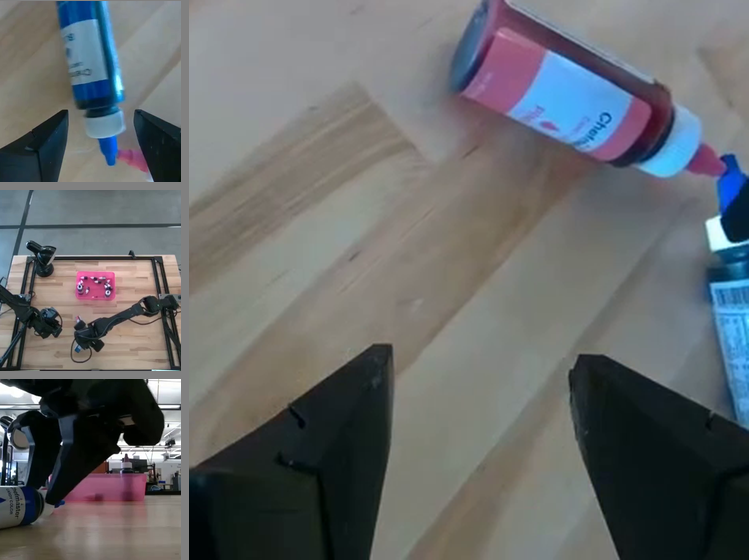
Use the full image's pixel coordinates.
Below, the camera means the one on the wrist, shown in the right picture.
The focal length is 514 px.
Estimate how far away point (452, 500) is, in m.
0.179
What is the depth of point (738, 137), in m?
0.244
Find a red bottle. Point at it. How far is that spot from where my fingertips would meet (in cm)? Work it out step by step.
Where the fingertips would meet: pixel (487, 370), depth ≈ 11.0 cm
Red bottle: pixel (579, 106), depth ≈ 17.7 cm
Ahead = object depth - fingertip depth = 17.7 - 11.0 = 6.7 cm
Right of the fingertips ≈ 3.8 cm
Down from the fingertips ≈ -7.9 cm
Distance = √(ahead² + right² + down²) = √(6.7² + 3.8² + (-7.9)²) = 11.0 cm
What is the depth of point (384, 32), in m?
0.184
